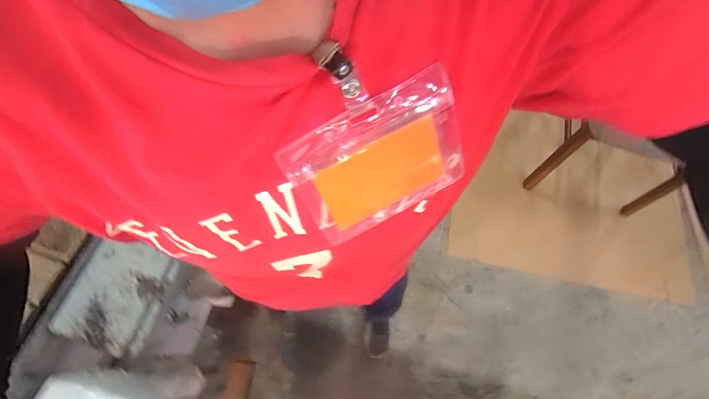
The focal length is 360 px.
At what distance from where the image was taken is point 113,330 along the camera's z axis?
80.3 centimetres

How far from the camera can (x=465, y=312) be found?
138.1cm

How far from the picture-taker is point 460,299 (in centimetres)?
139.6

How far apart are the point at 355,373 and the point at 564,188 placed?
1253 millimetres

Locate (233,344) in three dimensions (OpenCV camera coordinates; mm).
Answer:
(-439, 524, 1278)

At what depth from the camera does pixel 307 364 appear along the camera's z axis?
4.209ft

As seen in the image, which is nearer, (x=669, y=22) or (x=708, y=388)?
(x=669, y=22)

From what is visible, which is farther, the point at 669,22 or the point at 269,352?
the point at 269,352

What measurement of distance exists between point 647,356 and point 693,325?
268 mm

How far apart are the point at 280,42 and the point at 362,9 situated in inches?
1.72

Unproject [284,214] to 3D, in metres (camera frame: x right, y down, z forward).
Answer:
(-0.043, 0.009, 0.218)

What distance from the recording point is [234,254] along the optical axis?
239 mm

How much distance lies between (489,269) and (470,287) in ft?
0.540

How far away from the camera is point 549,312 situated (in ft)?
4.557

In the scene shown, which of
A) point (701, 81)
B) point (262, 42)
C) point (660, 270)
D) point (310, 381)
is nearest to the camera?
point (262, 42)

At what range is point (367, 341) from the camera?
1.316 meters

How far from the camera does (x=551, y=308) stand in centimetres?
139.5

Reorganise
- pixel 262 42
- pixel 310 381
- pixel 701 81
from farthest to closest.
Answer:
pixel 310 381 → pixel 701 81 → pixel 262 42

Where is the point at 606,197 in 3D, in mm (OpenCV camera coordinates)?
(1186, -8, 1682)

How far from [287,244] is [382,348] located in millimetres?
1157

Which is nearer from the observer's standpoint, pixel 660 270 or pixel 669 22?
pixel 669 22

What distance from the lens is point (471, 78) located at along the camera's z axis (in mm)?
205

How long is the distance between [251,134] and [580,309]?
1.607 meters
